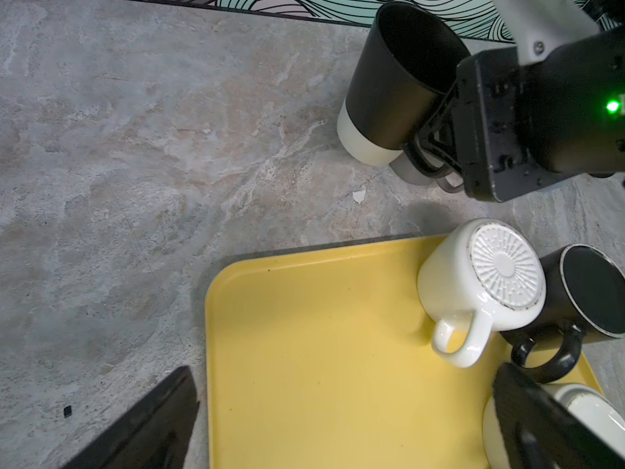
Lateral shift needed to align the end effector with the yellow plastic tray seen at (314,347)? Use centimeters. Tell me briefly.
2.4 centimeters left, roughly.

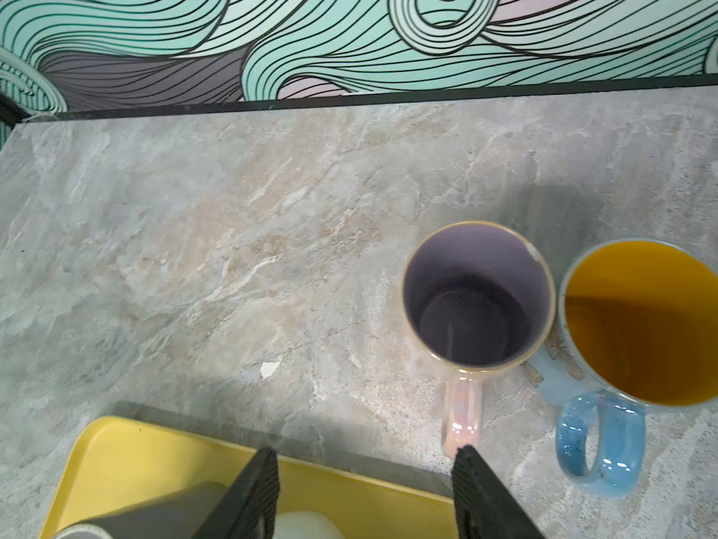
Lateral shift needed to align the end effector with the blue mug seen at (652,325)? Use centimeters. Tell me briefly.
19.6 centimeters right, roughly.

